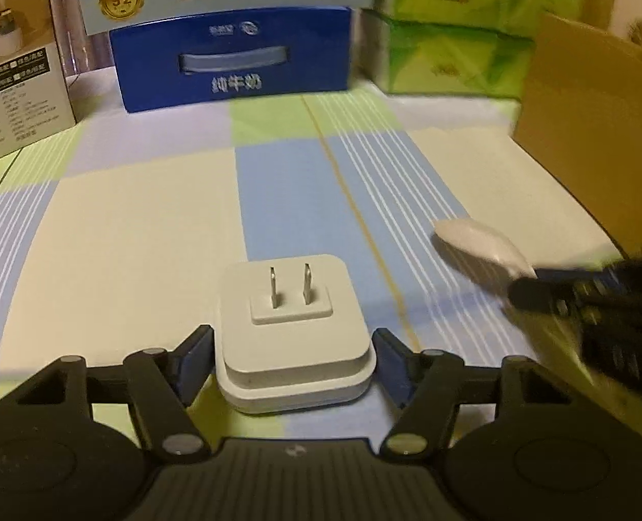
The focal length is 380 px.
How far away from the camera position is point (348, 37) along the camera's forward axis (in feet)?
1.037

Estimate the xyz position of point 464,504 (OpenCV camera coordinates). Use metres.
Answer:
(0.022, 0.037, 0.047)

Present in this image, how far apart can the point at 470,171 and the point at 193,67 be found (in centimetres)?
25.7

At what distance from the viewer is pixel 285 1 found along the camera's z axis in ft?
0.920

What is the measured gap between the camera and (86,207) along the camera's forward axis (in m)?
0.224

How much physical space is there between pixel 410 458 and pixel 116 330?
15.7cm

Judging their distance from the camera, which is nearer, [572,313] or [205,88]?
[572,313]

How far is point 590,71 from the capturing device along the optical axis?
0.674ft

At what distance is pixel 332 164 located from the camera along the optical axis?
26.8cm

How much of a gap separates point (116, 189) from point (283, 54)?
19.6cm

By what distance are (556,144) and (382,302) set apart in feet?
0.716

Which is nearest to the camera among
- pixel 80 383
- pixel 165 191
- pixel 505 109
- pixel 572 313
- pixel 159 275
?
pixel 80 383

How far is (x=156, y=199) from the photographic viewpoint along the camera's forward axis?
23.3 cm

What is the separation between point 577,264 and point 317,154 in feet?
0.662

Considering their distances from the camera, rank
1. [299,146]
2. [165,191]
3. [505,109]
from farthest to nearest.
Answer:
[505,109], [299,146], [165,191]

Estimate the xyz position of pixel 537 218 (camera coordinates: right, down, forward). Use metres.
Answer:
(0.156, -0.028, 0.242)

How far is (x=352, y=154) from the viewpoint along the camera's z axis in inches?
11.00

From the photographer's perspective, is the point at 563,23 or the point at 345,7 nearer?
the point at 563,23

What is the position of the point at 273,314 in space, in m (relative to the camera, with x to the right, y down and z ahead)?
(-0.017, 0.019, 0.134)

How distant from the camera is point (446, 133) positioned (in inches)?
12.34

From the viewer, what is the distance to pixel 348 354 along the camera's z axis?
128 millimetres

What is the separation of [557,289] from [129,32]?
36.2 cm

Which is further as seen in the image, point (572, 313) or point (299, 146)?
point (299, 146)
